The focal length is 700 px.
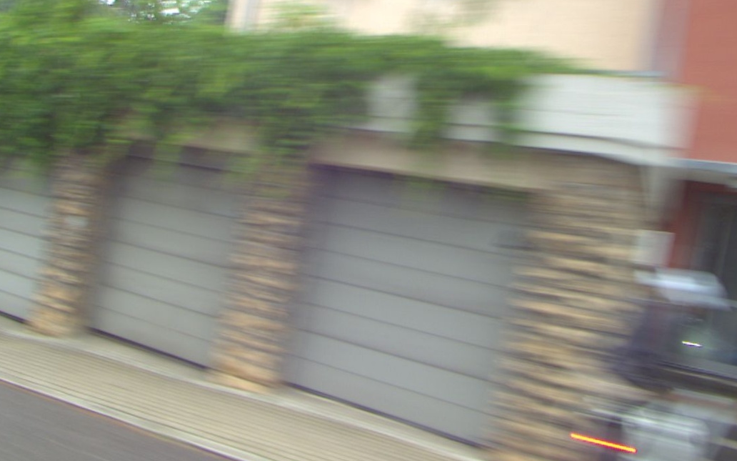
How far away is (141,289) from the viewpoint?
26.4 feet

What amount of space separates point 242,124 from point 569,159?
3.33 m

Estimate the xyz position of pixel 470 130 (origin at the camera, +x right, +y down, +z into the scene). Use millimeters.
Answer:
(838, -798, 6006)

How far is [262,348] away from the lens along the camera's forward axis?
6793 millimetres

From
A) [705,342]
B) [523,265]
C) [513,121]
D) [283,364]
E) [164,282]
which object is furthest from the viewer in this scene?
[705,342]

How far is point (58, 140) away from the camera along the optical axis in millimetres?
8741

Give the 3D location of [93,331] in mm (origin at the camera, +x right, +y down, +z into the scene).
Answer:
(-3365, 1182, 8344)

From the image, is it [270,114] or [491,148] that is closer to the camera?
[491,148]

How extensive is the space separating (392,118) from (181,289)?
3.16 metres

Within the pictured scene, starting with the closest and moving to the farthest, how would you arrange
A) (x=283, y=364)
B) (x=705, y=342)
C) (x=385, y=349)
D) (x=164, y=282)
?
(x=385, y=349)
(x=283, y=364)
(x=164, y=282)
(x=705, y=342)

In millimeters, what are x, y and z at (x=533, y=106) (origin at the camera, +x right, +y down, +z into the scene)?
(1300, -943, 5773)

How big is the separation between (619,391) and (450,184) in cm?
247

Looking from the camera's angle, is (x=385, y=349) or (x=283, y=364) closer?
(x=385, y=349)

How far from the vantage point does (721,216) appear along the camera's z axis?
9.05 meters

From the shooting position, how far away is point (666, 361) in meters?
4.60

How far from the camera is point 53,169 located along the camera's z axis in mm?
8909

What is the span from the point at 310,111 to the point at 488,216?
185 cm

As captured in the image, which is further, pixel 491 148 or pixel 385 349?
pixel 385 349

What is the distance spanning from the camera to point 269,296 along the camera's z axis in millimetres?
6832

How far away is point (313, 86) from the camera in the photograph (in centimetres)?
647

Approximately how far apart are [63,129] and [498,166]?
5.06m

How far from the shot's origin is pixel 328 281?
22.8 feet

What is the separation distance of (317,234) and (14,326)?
450cm
